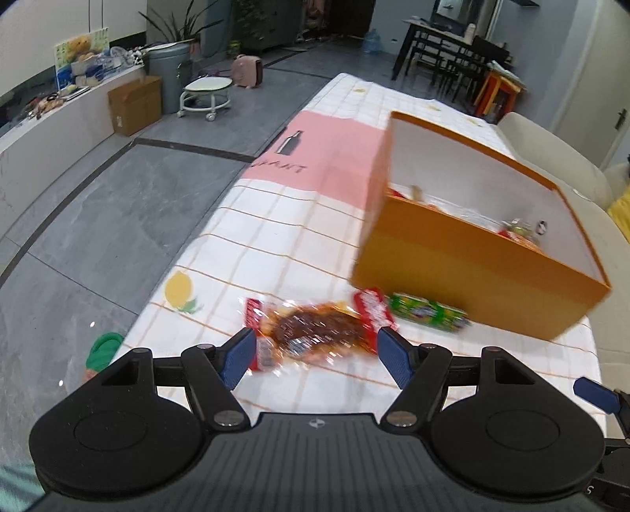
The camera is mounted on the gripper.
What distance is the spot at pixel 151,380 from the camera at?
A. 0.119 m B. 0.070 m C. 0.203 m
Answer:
B
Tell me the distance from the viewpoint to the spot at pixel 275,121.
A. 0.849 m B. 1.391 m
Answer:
B
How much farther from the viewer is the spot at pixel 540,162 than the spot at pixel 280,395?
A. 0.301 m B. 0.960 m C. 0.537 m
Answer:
C
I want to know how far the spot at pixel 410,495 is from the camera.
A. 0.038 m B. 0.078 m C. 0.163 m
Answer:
A
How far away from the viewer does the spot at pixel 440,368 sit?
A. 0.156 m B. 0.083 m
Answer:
B
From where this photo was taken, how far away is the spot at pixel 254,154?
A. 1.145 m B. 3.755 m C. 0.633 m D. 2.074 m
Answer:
A
